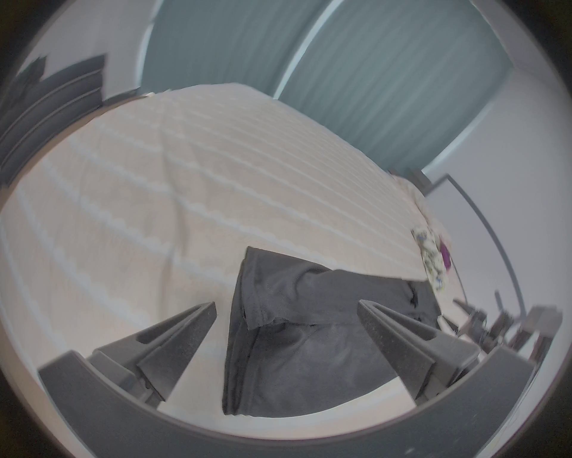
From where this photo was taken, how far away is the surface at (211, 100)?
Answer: 0.439 m
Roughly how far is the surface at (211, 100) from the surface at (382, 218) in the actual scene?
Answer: 0.764 m
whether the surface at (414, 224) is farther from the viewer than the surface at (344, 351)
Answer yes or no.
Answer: yes
